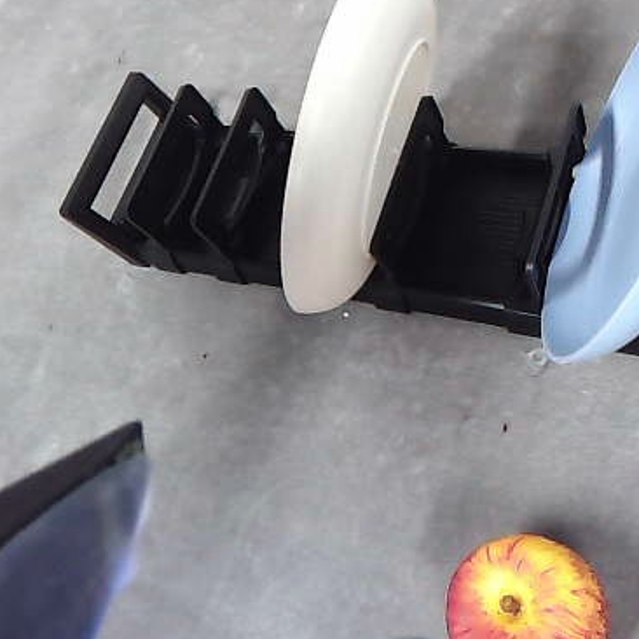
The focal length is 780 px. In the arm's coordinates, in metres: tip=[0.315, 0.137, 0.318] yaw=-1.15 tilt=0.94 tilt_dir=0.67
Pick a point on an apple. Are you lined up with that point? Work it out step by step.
Apple: at (524, 599)
Going straight down, the gripper lands at: (583, 631)
Gap right in the image ≈ -0.024 m
Gap up in the image ≈ 0.013 m
Image right, in the arm's axes = (cos(yaw), sin(yaw)) = (cos(-1.15), sin(-1.15)) = (0.408, -0.913)
Image up, in the arm's axes = (-sin(yaw), cos(yaw)) = (0.913, 0.408)
Move = gap right * image right + gap up * image up = -0.024 * (0.408, -0.913) + 0.013 * (0.913, 0.408) = (0.002, 0.027) m
New position = tip + move = (0.315, 0.137) + (0.002, 0.027) = (0.317, 0.164) m
Length of the move = sqrt(0.002^2 + 0.027^2) = 0.027 m
Lined up (within 0.02 m)? 0.027 >= 0.02, so no
